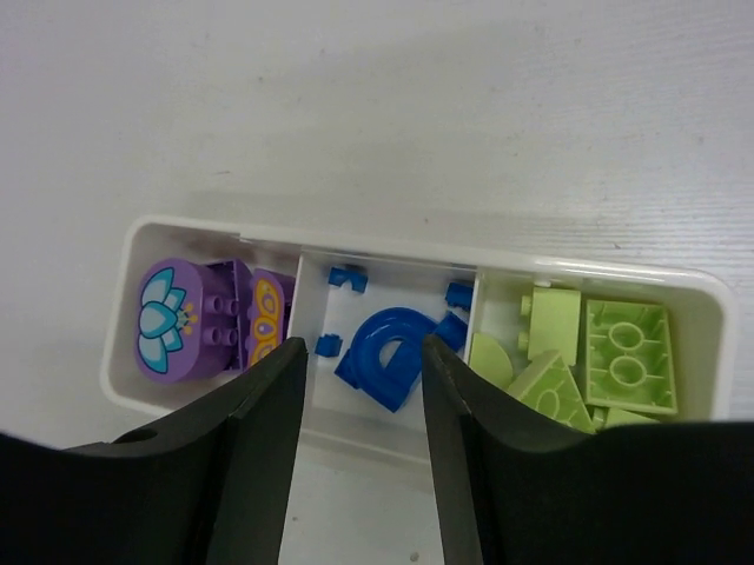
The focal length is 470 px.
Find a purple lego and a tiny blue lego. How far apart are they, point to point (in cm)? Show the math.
Purple lego: pixel (192, 326), depth ≈ 22.8 cm
Tiny blue lego: pixel (460, 294), depth ≈ 23.2 cm
Gap across the image ≈ 13.3 cm
Depth gap = 23.2 − 22.8 = 0.4 cm
Straight-line distance = √(gap across the image² + depth gap²) = √(13.3² + 0.4²) = 13.3 cm
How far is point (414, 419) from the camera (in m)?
0.242
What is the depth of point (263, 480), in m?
0.098
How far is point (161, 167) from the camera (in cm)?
31.7
